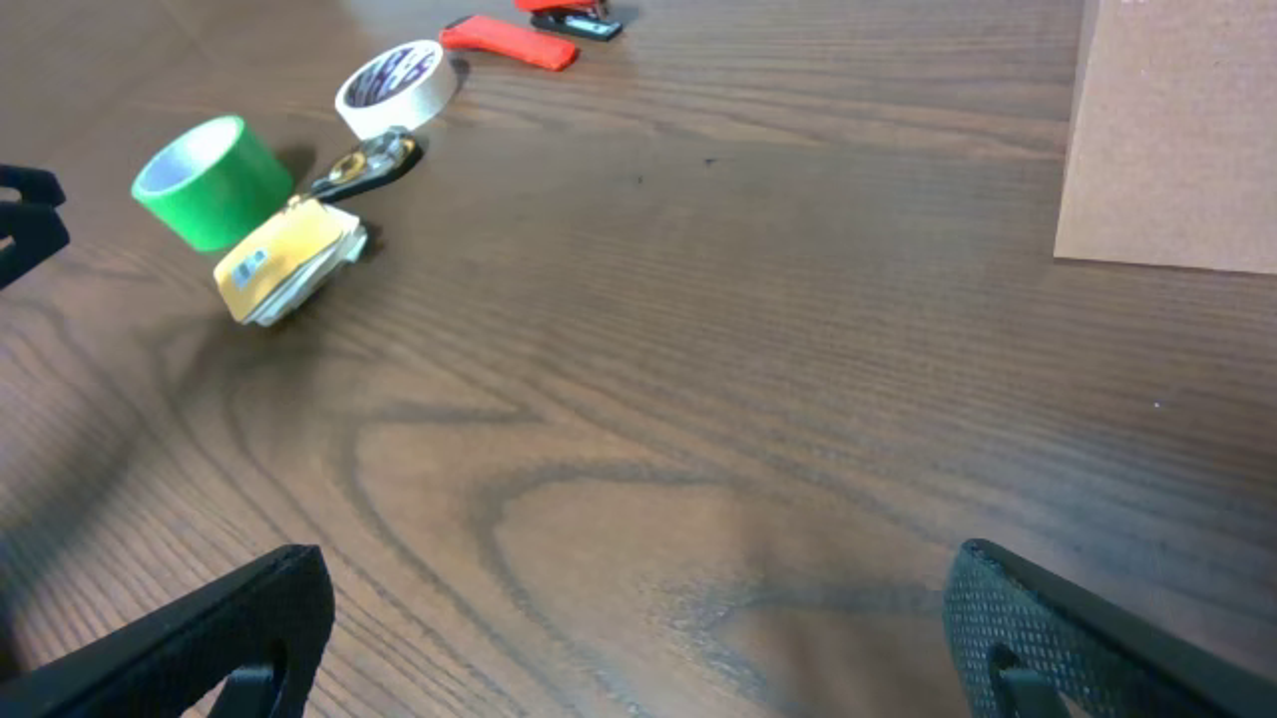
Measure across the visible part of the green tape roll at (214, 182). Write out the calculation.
Real size: about 8.5 cm
Opposite edges: (166, 225), (262, 143)
Size in the image = sqrt((262 - 166)^2 + (225 - 143)^2) = 126 px
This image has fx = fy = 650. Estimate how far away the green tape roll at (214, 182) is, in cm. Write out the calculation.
Depth = focal length * real size / size in the image = 650 * 8.5 / 126 = 43.8 cm
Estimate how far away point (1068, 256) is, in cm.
23.6
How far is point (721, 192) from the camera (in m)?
0.318
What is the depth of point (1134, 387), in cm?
20.2
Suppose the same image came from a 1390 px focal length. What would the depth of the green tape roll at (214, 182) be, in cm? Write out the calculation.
Depth = focal length * real size / size in the image = 1390 * 8.5 / 126 = 93.8 cm
